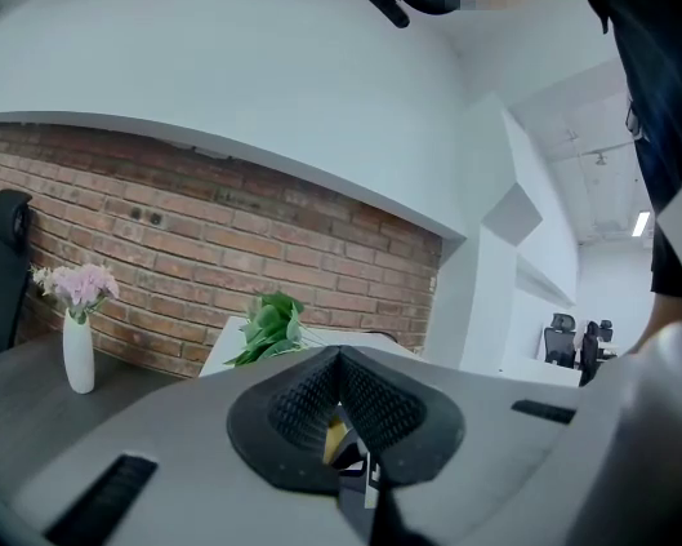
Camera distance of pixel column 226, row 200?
48.6 cm.

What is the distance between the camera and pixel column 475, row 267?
66.8 cm.

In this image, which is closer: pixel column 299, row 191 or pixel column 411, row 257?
Pixel column 299, row 191.

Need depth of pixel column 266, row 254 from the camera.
54.4 cm.

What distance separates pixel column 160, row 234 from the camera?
41.9 cm.

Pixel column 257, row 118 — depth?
37.9 cm.

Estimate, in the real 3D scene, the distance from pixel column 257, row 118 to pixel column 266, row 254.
37.5 cm.

